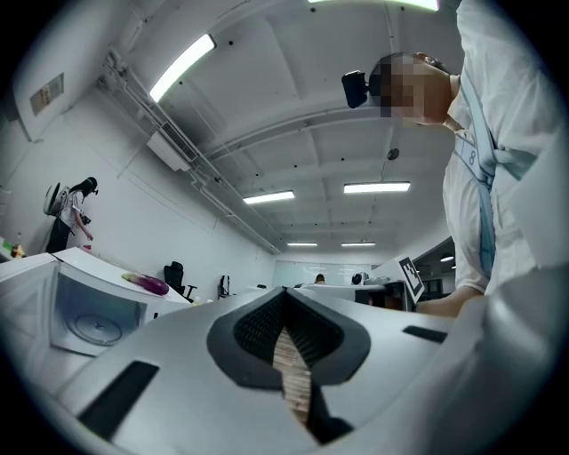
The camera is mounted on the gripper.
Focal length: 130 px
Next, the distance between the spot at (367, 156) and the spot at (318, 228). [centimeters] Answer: 352.4 centimeters
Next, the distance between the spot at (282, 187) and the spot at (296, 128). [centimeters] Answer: 179.5 centimeters
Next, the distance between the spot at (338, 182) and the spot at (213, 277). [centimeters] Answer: 429.1 centimeters
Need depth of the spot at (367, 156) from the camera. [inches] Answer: 94.1 inches
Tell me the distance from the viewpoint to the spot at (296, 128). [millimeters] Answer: 2052 millimeters
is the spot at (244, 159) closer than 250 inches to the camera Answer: yes
